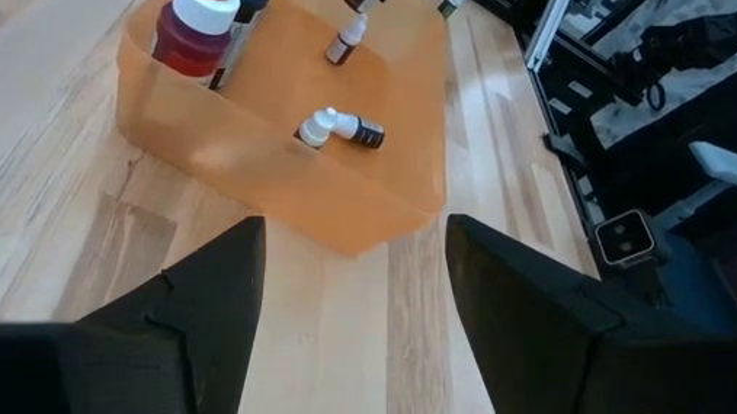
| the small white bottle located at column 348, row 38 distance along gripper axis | 30.3 centimeters |
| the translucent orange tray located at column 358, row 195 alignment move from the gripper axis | Right by 1.0 centimeters, then down by 4.6 centimeters |
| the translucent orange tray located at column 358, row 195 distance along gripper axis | 12.4 centimeters |
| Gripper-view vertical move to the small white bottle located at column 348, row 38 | Up |
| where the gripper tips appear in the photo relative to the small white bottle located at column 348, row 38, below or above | Below |
